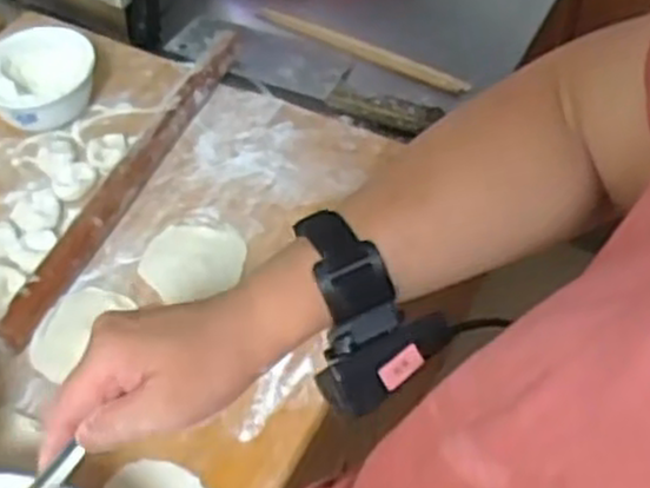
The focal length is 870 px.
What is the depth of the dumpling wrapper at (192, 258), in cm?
68.8
